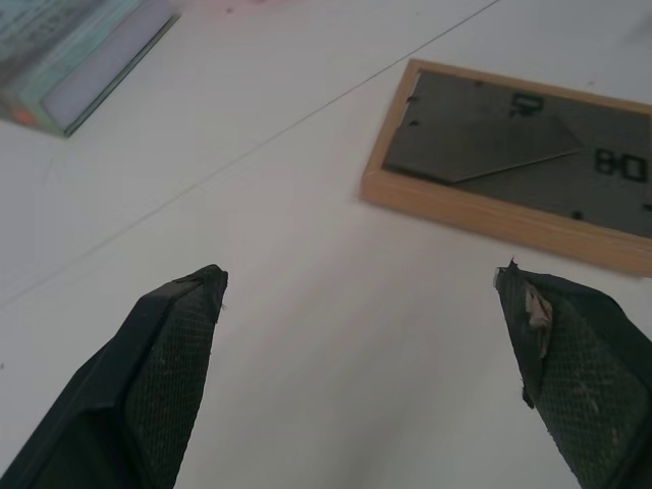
Operator: Order pixel (148, 422) and pixel (560, 235) by distance to the camera: which is closest?
[A] pixel (148, 422)
[B] pixel (560, 235)
Robot: A
Operator: In this picture, how far from the camera is pixel (578, 370)?
[A] 14.3 cm
[B] 3.3 cm
[C] 6.9 cm
Robot: C
Operator: how far is it pixel (638, 394) to pixel (560, 235)
[A] 17.6 cm
[B] 2.1 cm
[C] 4.2 cm
[D] 8.6 cm
Robot: A
Operator: Give me the range from the camera to pixel (587, 358).
[A] 0.7 cm
[B] 3.2 cm
[C] 6.7 cm
[D] 1.5 cm
Robot: C
Operator: Guess how far pixel (92, 57) is from the lens.
[A] 29.7 cm
[B] 18.8 cm
Robot: A
Operator: Is the camera more than 2 cm away from pixel (638, 394)?
[A] No
[B] Yes
Robot: B
Operator: Find the depth of pixel (13, 69).
[A] 27.0 cm
[B] 48.3 cm
[C] 86.2 cm
Robot: A
Operator: I'm wondering how far pixel (148, 422) is from pixel (587, 358).
[A] 1.3 cm
[B] 7.3 cm
[C] 4.0 cm
[D] 2.3 cm
Robot: B
